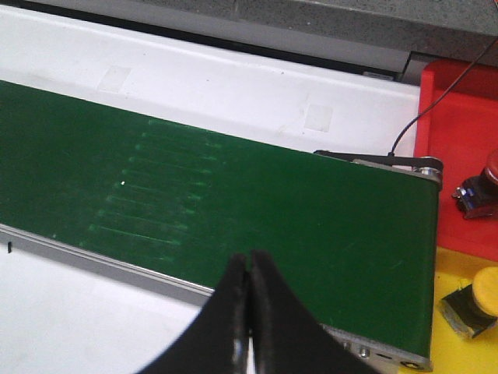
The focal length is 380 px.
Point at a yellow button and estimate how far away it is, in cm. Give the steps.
Location: (485, 286)
Opposite edges: (485, 268), (485, 312)
Span in pixels = 312 − 268 = 44 px
Physical span ≈ 3.2 cm
Distance from the camera = focal length × physical span ÷ span in pixels = 380 × 3.2 ÷ 44 = 27.6 cm
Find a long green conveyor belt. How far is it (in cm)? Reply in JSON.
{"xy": [165, 196], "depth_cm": 33.7}
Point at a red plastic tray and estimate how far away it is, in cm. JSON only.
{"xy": [457, 132], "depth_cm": 44.6}
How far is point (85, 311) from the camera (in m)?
0.36
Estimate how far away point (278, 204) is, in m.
0.33
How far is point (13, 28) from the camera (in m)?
0.58
